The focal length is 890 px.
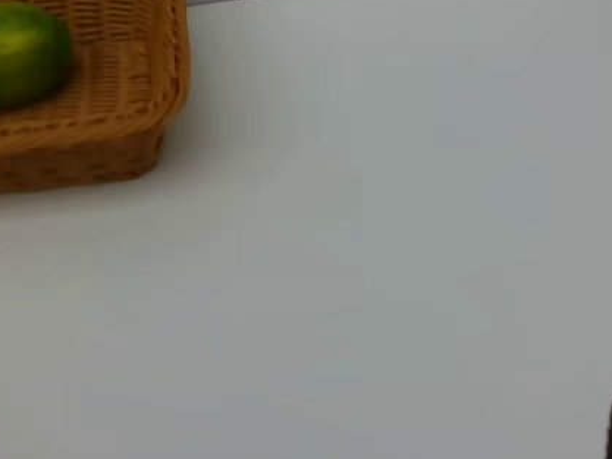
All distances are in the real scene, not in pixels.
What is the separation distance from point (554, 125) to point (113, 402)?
313 millimetres

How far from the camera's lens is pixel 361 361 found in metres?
0.443

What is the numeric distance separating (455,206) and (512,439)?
0.149 metres

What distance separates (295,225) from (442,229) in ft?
0.269

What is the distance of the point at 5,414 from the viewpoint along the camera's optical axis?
430 millimetres

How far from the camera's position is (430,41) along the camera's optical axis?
0.621 m

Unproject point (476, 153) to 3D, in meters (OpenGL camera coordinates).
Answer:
(0.102, 0.046, -0.543)

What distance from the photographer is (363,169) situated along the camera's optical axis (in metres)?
0.537

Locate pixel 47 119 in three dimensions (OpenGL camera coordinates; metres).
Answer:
(-0.166, 0.071, -0.570)

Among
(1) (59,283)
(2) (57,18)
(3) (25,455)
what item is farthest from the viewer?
(2) (57,18)

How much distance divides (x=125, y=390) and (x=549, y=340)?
21.0 centimetres

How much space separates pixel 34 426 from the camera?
1.393 feet

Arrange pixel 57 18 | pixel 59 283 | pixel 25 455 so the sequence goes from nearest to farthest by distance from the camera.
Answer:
pixel 25 455 → pixel 59 283 → pixel 57 18

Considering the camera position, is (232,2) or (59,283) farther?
(232,2)

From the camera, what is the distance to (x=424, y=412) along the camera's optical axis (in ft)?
1.384

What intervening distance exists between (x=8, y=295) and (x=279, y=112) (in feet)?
0.677

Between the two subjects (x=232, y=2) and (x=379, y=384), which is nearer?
(x=379, y=384)

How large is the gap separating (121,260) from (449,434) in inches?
7.95

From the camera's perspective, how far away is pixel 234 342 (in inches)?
17.85

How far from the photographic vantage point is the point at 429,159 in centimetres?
54.1

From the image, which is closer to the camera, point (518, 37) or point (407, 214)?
point (407, 214)

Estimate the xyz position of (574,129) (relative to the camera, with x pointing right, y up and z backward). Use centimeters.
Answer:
(16.4, 6.1, -55.5)

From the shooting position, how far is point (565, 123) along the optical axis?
0.558 metres
